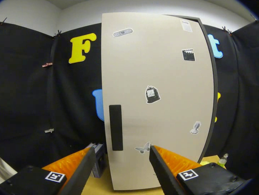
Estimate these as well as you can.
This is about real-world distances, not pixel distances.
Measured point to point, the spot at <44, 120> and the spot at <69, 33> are 104.3 cm apart.
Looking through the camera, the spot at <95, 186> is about 49.2 cm away.
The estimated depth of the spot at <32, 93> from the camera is 75.0 cm.
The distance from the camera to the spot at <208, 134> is 33.5 cm.
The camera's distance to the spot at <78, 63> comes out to 94.3 cm.
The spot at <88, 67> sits 94.0 cm from the camera.
